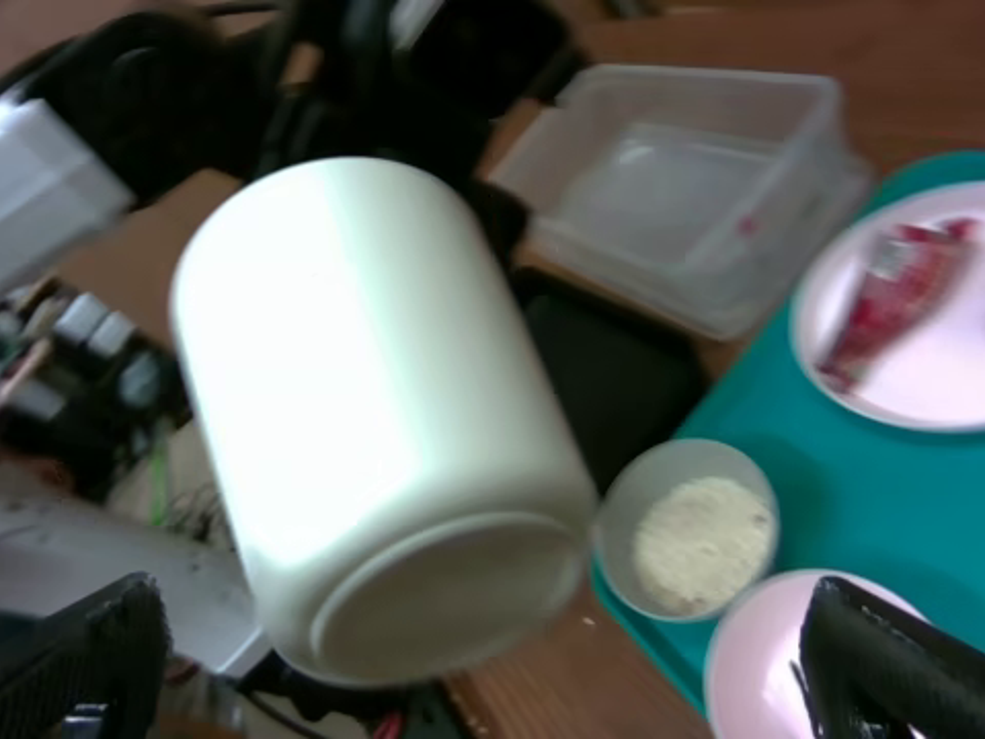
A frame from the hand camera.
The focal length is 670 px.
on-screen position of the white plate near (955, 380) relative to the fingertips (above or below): above
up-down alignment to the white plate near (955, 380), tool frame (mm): down by 103
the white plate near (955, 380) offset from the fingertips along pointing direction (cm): 29.2
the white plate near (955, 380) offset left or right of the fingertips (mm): right by 286
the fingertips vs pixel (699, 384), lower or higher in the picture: lower
